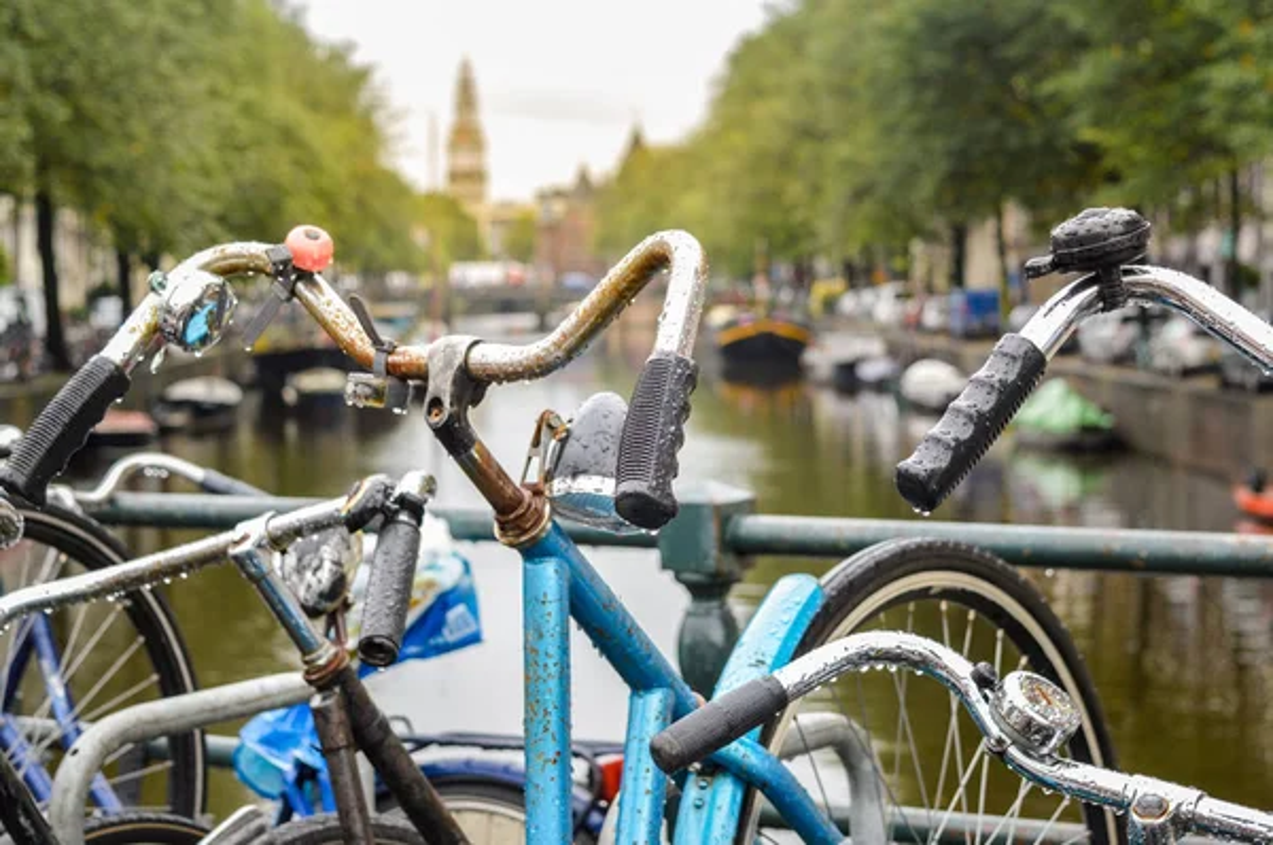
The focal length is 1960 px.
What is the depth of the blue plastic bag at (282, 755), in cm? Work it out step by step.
Opposite edges: (307, 704), (307, 804)
Real span ≈ 15.6 cm
Span in the image = 804 − 704 = 100 px
Depth = focal length × real span ÷ span in the image = 1960 × 15.6 ÷ 100 = 305.8 cm
